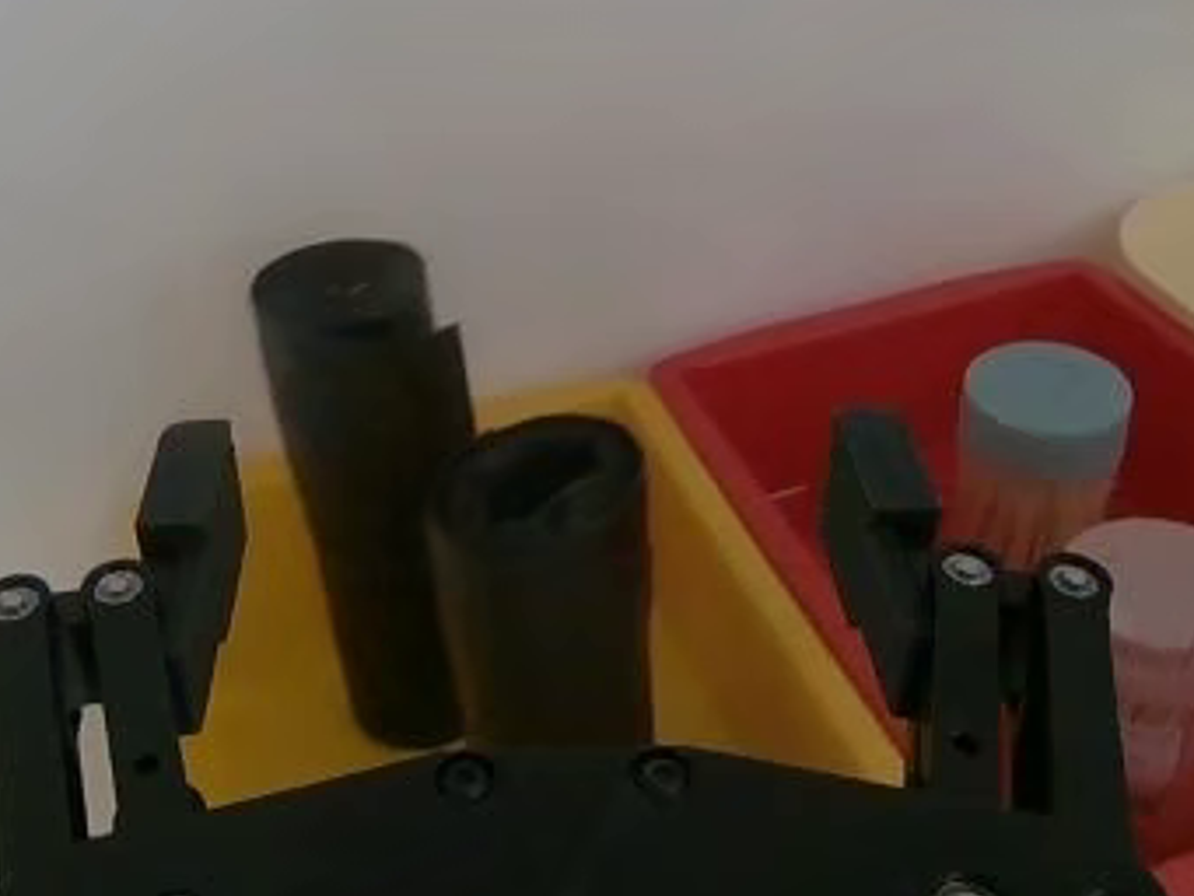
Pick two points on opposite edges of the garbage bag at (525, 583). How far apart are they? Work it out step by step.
Physical span ≈ 4.5 cm
Edges: (436, 585), (650, 581)
Span in pixels = sqrt((650 - 436)^2 + (585 - 581)^2) = 214 px
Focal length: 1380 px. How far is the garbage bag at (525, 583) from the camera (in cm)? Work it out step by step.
Distance = focal length * physical span / span in pixels = 1380 * 4.5 / 214 = 29.0 cm
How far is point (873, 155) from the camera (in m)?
0.491
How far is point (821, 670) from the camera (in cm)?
36.7
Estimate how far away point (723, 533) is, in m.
0.418
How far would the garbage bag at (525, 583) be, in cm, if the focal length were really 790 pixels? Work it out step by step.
Distance = focal length * physical span / span in pixels = 790 * 4.5 / 214 = 16.6 cm
